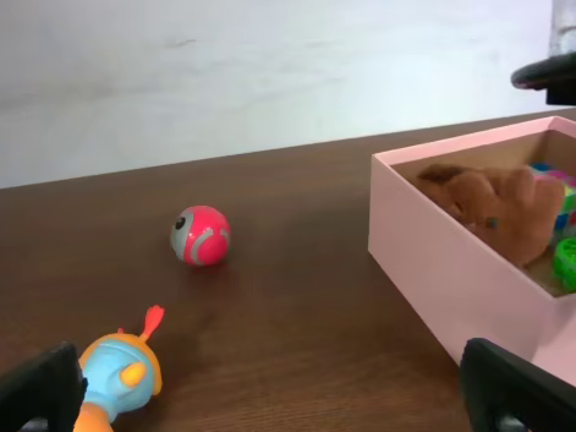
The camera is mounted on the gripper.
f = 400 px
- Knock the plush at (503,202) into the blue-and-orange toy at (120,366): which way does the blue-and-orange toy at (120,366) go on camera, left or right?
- left
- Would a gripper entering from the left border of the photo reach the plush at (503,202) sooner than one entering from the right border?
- no
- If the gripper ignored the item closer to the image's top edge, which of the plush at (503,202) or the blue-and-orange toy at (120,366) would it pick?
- the blue-and-orange toy
